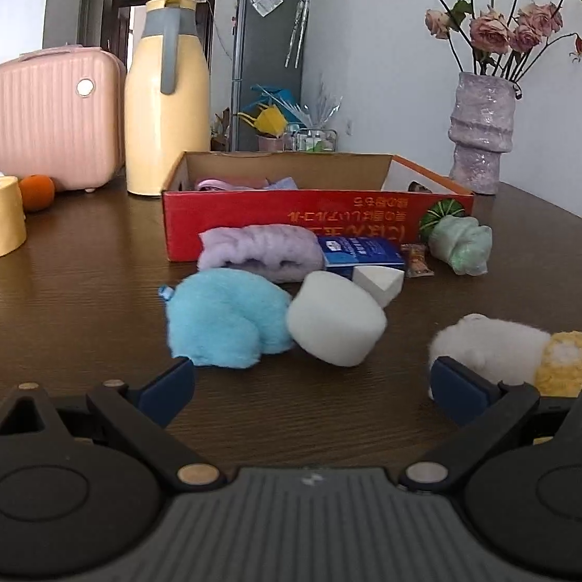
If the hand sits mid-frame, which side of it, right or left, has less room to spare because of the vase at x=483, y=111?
right
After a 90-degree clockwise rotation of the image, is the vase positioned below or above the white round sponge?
below
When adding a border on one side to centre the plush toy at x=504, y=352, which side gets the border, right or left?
right
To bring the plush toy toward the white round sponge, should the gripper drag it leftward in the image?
yes
